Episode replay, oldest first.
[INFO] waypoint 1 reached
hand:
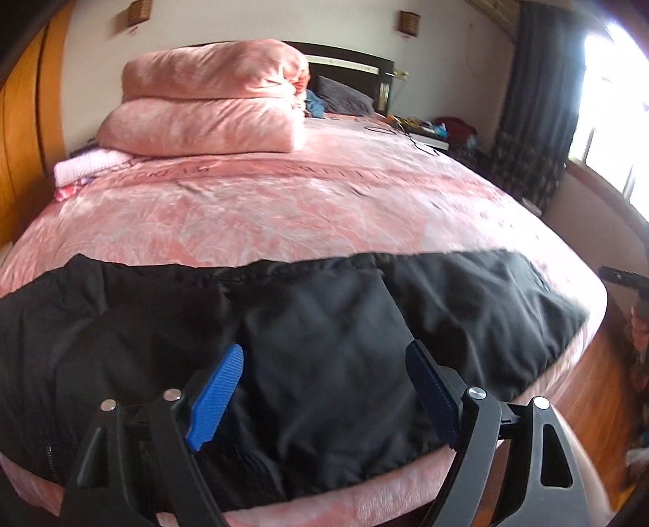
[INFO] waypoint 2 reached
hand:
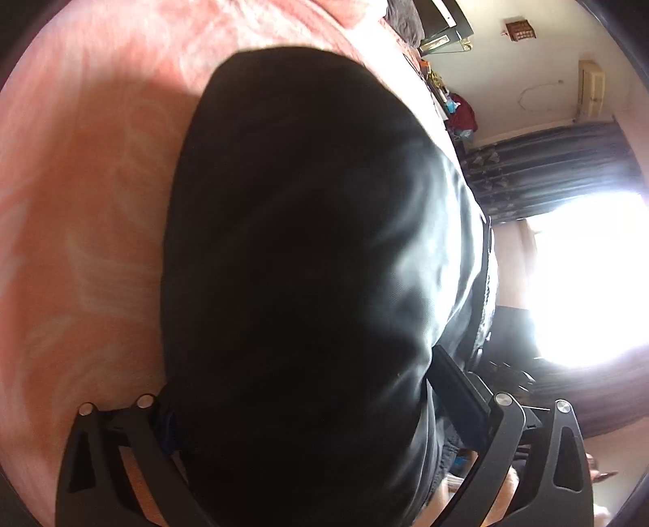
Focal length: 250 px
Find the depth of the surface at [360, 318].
about 6.7 centimeters
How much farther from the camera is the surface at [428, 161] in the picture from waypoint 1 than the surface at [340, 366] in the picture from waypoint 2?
74.5 centimeters
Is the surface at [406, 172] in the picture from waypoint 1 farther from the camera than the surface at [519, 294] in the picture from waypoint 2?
no
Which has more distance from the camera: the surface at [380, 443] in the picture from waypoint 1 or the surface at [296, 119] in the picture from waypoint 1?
the surface at [296, 119] in the picture from waypoint 1
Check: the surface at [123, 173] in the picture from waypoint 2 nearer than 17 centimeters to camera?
yes
